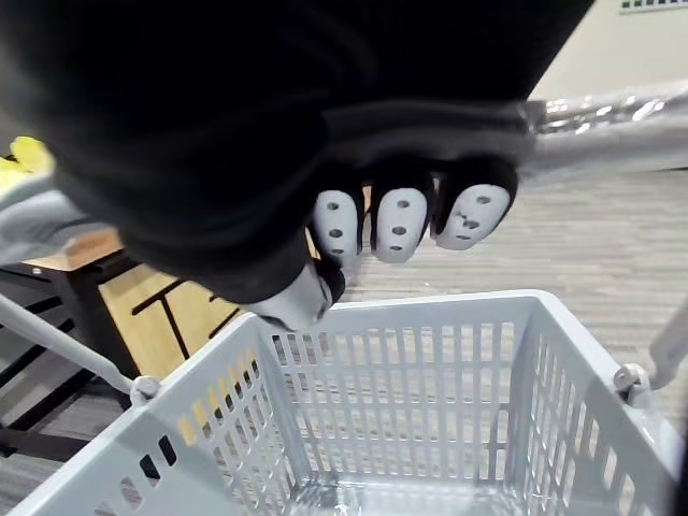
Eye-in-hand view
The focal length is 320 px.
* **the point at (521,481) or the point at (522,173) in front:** the point at (522,173)
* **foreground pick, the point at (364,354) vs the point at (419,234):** the point at (419,234)
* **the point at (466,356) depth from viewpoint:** 27.7 centimeters
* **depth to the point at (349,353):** 29.8 centimeters
